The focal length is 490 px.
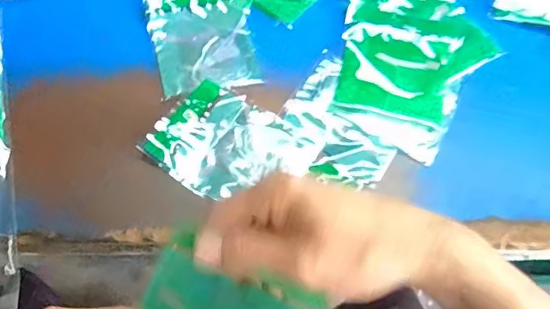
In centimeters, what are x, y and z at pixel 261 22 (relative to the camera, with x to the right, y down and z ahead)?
(-1.8, -14.2, 54.1)

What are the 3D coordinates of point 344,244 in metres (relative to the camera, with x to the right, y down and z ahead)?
(0.035, 0.048, 0.270)

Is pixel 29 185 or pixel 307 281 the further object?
pixel 29 185

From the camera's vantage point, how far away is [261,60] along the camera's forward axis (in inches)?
20.45

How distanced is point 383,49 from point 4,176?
1.298 ft

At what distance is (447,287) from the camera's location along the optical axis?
0.276 m

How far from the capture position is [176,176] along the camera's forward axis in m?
0.442

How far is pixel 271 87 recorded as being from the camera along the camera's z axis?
504 mm

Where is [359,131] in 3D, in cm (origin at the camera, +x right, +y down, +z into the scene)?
(7.7, -2.2, 49.0)

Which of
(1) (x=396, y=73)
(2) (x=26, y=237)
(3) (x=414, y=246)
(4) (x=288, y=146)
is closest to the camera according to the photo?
(3) (x=414, y=246)

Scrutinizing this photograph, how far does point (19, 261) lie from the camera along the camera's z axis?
0.401 meters

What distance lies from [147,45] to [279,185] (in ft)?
0.958

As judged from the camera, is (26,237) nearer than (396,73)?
Yes

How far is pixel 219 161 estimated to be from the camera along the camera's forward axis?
0.460 metres

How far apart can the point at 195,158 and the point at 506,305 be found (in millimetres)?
277

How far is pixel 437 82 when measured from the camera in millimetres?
523

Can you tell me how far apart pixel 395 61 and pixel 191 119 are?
217 mm

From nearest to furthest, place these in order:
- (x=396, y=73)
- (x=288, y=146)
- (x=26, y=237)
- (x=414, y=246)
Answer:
(x=414, y=246)
(x=26, y=237)
(x=288, y=146)
(x=396, y=73)

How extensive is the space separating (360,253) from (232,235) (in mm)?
71

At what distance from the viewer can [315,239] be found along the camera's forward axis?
0.271 m

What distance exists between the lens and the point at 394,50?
537 mm

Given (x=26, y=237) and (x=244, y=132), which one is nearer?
(x=26, y=237)

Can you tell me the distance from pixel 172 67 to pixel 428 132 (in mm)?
257
